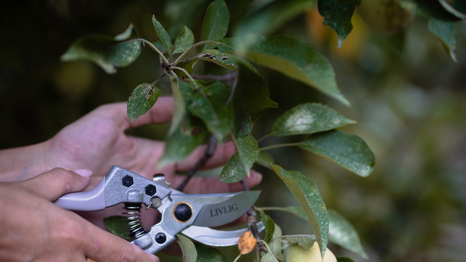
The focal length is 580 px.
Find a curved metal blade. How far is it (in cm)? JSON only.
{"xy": [217, 235], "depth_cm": 44.4}
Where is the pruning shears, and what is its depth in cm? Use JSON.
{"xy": [169, 209], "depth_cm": 44.5}
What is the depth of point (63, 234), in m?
0.390
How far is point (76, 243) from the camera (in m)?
0.395
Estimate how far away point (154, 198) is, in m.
0.447
